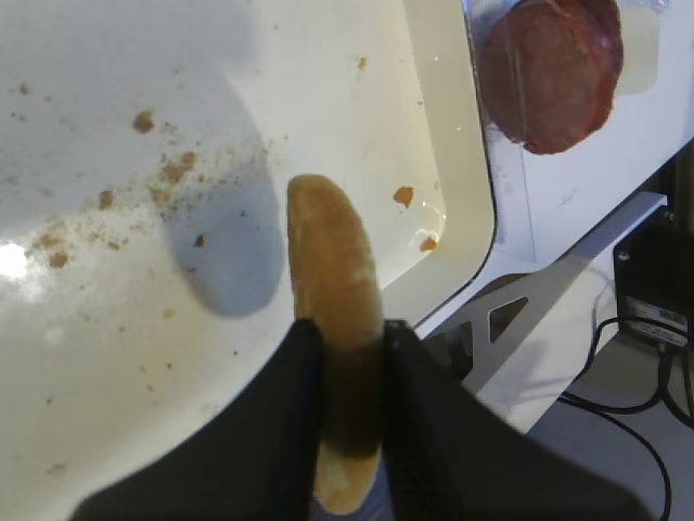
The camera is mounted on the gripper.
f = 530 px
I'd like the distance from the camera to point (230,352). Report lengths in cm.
Looks like 21.4 cm.
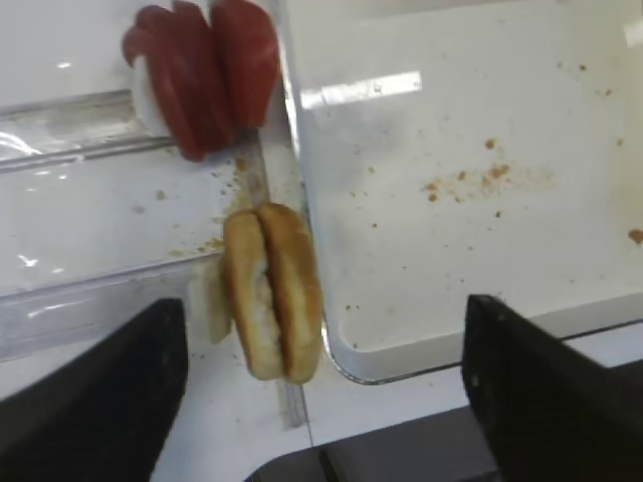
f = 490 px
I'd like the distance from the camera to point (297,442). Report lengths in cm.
Looks like 30.8 cm.
